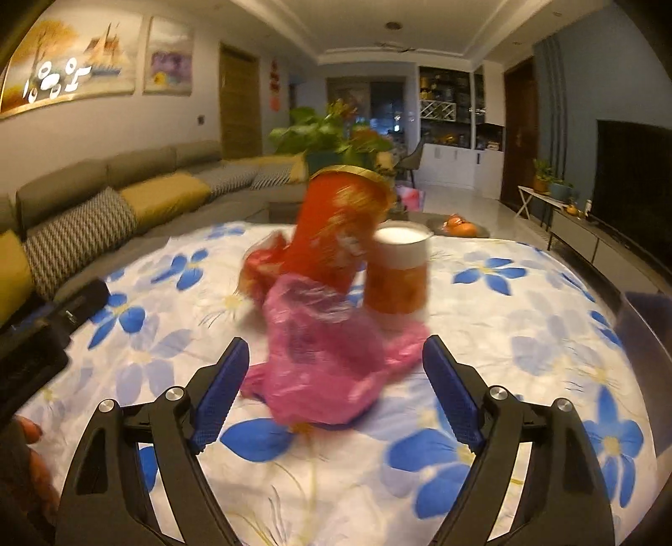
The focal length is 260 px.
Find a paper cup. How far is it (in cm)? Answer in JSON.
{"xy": [397, 268], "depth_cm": 19.8}
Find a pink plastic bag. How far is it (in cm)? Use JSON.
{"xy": [330, 364], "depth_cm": 14.4}
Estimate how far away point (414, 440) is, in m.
0.132
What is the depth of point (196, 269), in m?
0.294
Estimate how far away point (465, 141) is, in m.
3.734
